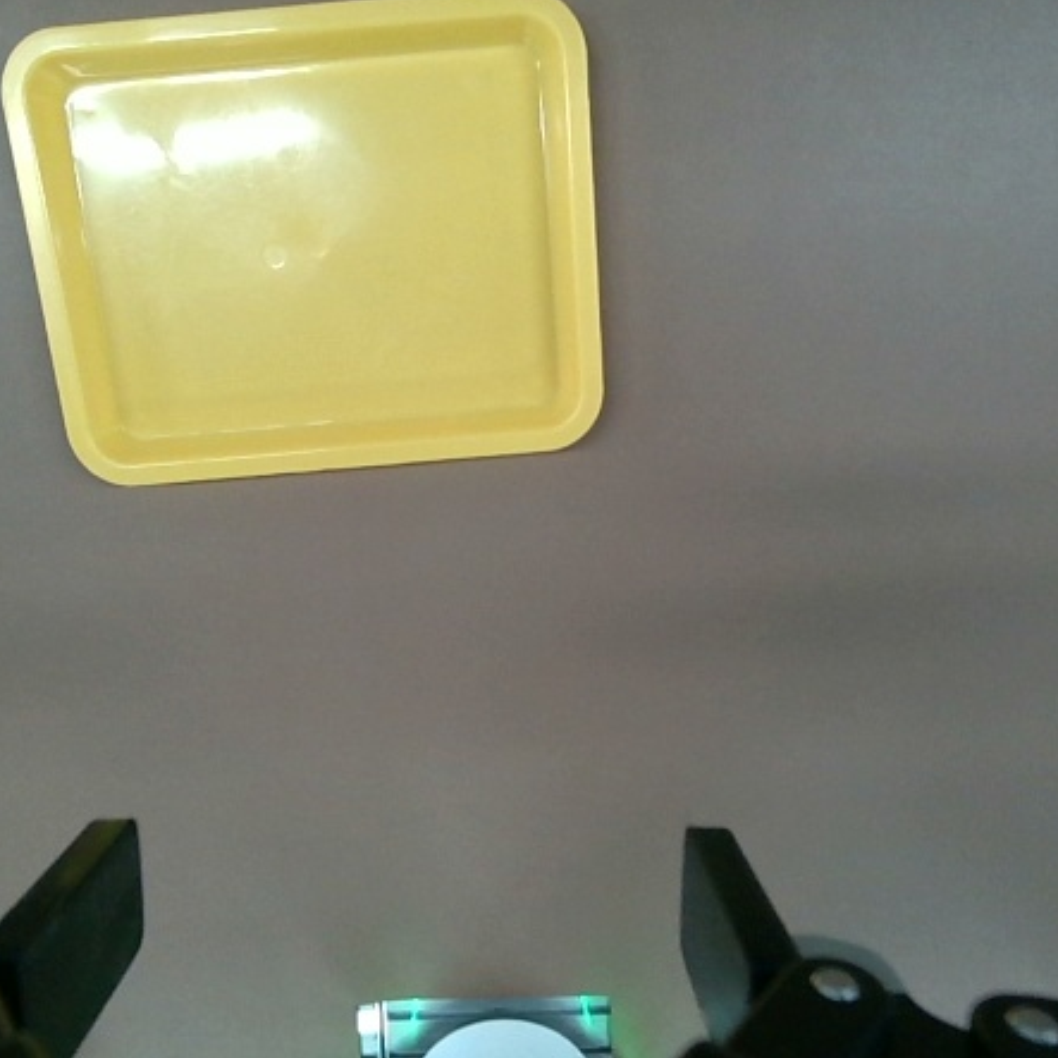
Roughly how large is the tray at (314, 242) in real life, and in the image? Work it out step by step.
Actual size ≈ 33.8 cm
Opposite edges: (34, 263), (593, 213)
Apparent size = √((593 − 34)² + (263 − 213)²) = 561 px
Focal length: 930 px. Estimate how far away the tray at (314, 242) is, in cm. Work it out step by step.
Distance = focal length × actual size ÷ apparent size = 930 × 33.8 ÷ 561 = 56.0 cm
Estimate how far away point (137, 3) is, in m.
0.539
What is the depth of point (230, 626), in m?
0.636
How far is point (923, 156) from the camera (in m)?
0.565
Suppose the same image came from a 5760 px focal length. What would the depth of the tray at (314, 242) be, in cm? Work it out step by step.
Distance = focal length × actual size ÷ apparent size = 5760 × 33.8 ÷ 561 = 347.0 cm
